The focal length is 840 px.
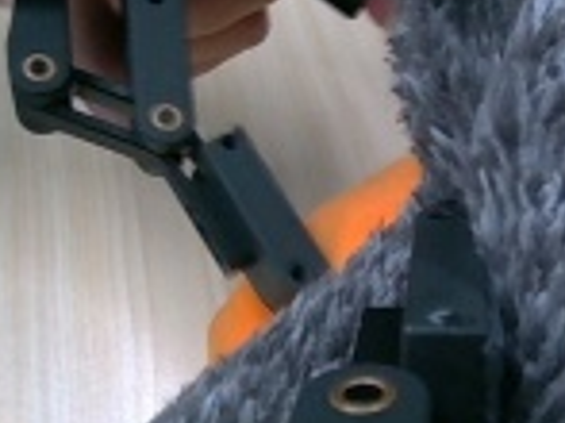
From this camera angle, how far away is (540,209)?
0.253ft

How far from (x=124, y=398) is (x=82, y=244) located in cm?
6.3

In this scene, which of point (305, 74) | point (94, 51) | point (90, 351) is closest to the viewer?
point (94, 51)

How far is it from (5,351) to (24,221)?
0.053m

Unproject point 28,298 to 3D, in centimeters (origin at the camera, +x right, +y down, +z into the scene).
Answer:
(-7.8, 2.7, 28.6)

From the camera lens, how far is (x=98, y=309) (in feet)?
0.913

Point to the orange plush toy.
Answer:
[355,221]

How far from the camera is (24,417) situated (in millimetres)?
257

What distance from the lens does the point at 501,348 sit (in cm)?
7.6

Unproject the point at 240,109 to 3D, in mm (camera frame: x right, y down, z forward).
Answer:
(-15, -39, 332)

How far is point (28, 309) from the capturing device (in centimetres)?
28.3

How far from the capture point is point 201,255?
286 mm

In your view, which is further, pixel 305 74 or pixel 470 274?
pixel 305 74

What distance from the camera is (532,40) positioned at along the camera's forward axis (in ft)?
0.253

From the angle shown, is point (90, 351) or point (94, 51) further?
point (90, 351)

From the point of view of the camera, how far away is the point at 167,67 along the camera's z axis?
0.522 ft
